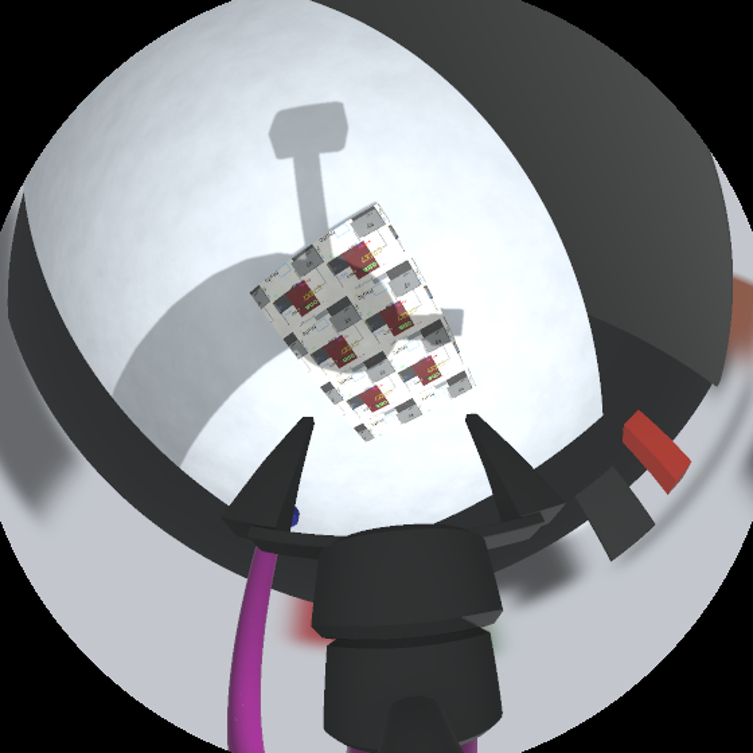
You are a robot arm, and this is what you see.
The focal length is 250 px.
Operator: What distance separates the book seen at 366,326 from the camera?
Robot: 25.0 cm
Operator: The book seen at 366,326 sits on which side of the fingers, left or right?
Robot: left
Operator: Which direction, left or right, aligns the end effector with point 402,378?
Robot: right
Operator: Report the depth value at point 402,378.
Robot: 27.9 cm
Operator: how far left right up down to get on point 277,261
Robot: left: 11.2 cm and up: 10.1 cm
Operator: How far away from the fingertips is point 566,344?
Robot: 28.9 cm
